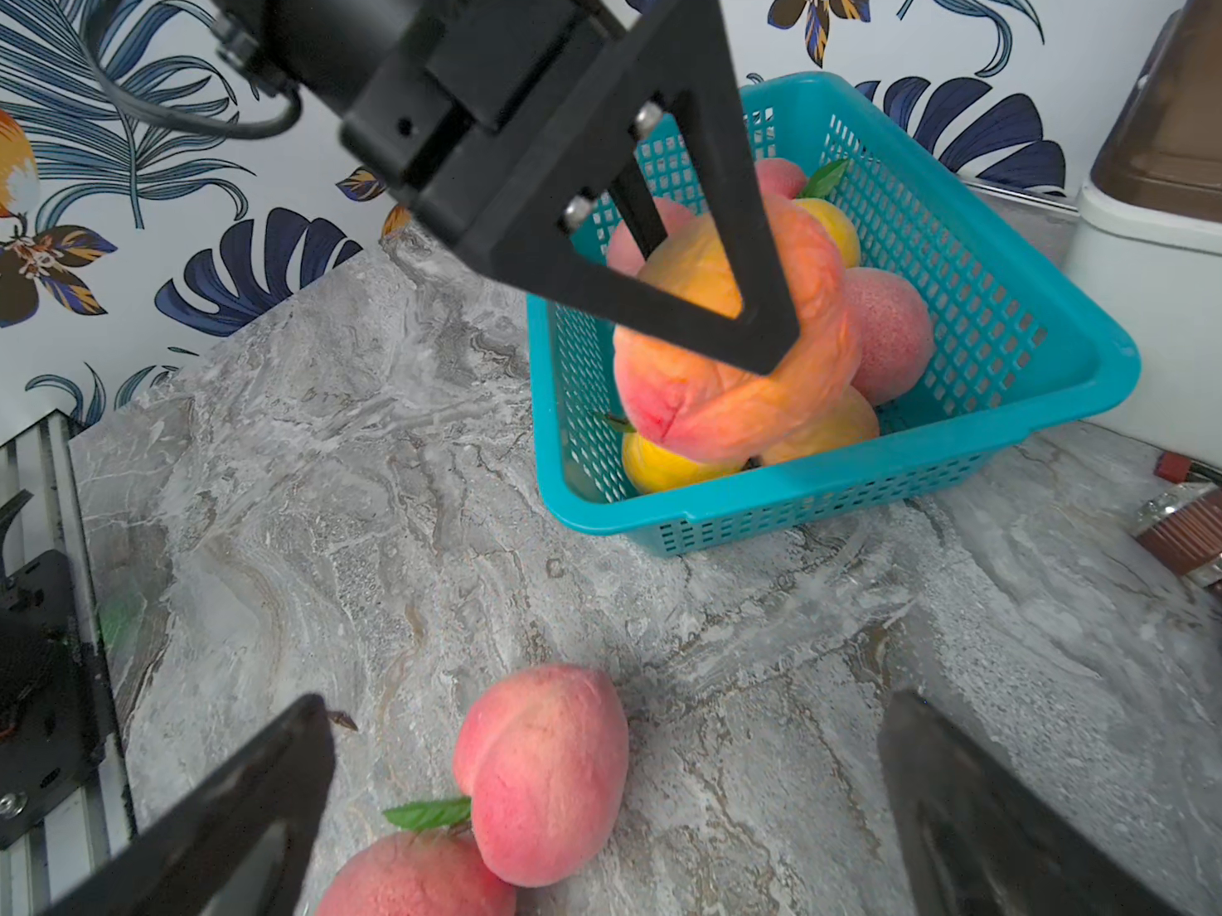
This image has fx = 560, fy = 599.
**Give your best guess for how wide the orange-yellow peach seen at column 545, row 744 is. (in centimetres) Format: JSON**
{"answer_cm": 6.4}

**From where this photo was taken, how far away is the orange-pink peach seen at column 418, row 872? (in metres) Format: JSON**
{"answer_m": 0.211}

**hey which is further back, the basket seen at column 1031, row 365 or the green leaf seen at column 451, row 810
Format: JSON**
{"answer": "basket"}

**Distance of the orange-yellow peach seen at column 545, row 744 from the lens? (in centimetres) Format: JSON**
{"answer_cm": 21.7}

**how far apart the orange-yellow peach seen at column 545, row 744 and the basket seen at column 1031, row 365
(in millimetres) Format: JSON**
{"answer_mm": 278}

